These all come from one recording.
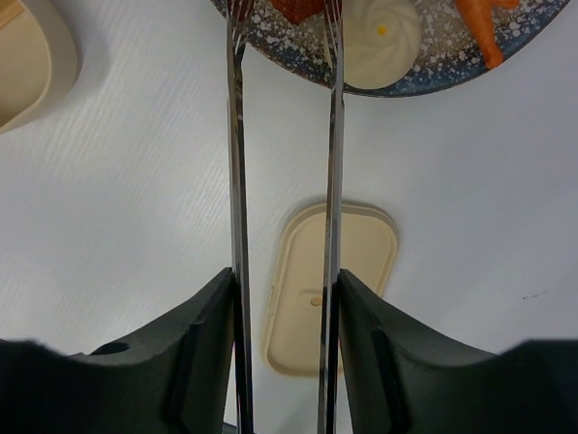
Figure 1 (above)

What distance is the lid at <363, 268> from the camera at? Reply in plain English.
The estimated depth of the lid at <363, 268> from the camera is 33.0 cm.
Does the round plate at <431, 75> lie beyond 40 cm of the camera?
no
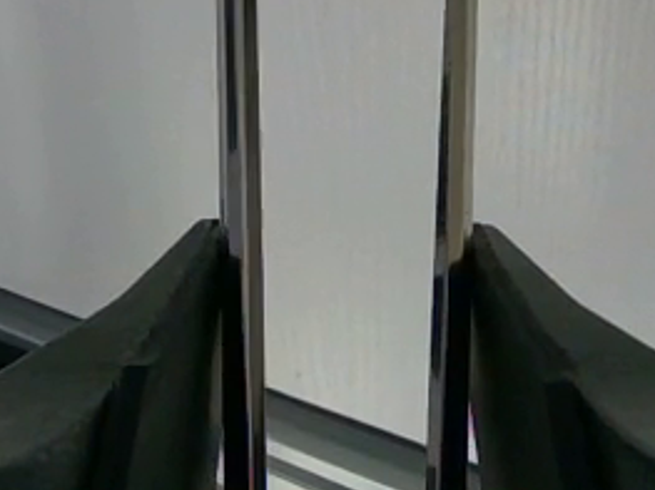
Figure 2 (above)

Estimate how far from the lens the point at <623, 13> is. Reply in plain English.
The point at <623, 13> sits 24.3 cm from the camera.
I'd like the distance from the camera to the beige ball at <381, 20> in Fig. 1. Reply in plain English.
In camera coordinates, the beige ball at <381, 20> in Fig. 1 has a depth of 21.2 cm.
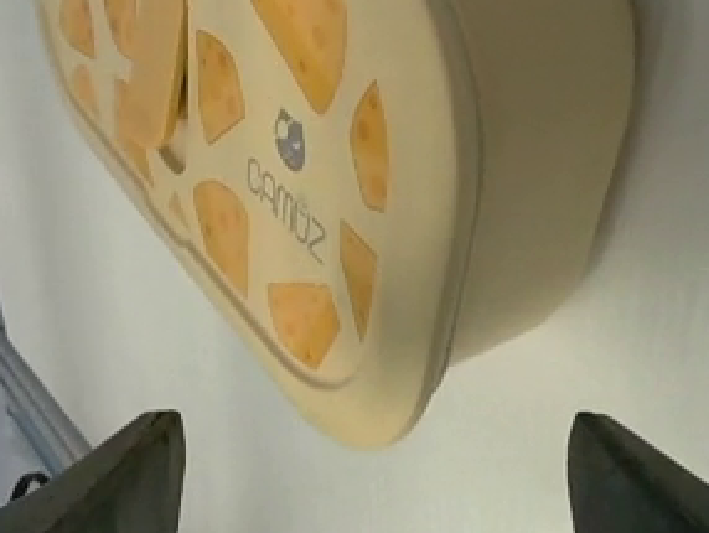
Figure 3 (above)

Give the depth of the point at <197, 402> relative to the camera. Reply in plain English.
From the lens, the point at <197, 402> is about 40.2 cm away.
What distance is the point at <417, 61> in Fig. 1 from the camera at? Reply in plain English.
The point at <417, 61> in Fig. 1 is at a depth of 25.6 cm.
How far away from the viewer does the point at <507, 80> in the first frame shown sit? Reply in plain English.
Relative to the camera, the point at <507, 80> in the first frame shown sits at a depth of 27.6 cm.
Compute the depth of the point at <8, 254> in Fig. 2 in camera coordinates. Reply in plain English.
The point at <8, 254> in Fig. 2 appears at a camera distance of 44.9 cm.
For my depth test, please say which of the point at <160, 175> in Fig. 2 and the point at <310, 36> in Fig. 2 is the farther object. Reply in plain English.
Between the point at <160, 175> in Fig. 2 and the point at <310, 36> in Fig. 2, the more distant from the lens is the point at <160, 175> in Fig. 2.
